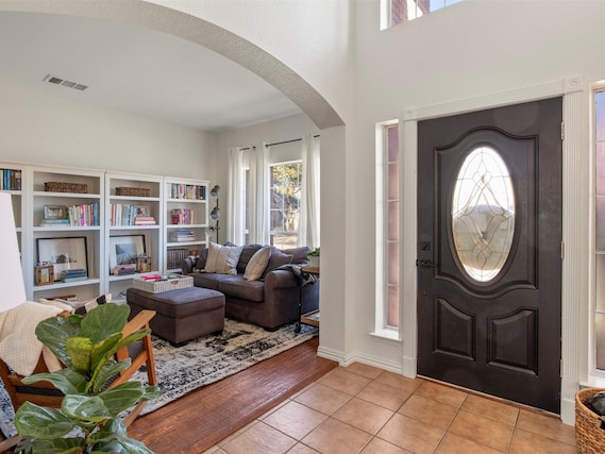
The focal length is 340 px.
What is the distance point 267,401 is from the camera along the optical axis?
7.74ft

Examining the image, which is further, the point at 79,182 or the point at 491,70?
the point at 79,182

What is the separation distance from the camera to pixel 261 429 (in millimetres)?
2052

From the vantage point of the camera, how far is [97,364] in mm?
1079

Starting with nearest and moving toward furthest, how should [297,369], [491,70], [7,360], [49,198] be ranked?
[7,360], [491,70], [297,369], [49,198]

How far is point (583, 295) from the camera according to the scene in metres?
2.12

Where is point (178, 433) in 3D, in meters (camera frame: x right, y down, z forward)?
(-0.74, 1.23, 1.99)

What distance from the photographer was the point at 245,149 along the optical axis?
229 inches

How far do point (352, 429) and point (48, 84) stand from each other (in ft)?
16.1

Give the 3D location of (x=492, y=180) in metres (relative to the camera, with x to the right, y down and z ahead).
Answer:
(1.37, -0.34, 2.44)

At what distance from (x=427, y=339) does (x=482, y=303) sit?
0.51m

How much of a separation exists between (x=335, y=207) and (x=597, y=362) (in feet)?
6.90

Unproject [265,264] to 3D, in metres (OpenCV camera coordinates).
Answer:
(-0.47, 0.47, 4.19)

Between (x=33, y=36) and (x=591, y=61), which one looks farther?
(x=33, y=36)

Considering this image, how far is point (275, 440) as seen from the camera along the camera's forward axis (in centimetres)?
195

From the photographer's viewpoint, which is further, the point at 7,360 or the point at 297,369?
the point at 297,369

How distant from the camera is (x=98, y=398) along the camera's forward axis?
0.93m

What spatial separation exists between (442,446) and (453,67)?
2552mm

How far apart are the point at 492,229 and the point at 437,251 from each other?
0.41 m

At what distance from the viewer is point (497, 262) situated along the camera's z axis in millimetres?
2432

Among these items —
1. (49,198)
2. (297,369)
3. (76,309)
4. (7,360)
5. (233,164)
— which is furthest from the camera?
(233,164)

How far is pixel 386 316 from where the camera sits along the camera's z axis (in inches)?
120

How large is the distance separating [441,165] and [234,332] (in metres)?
2.69
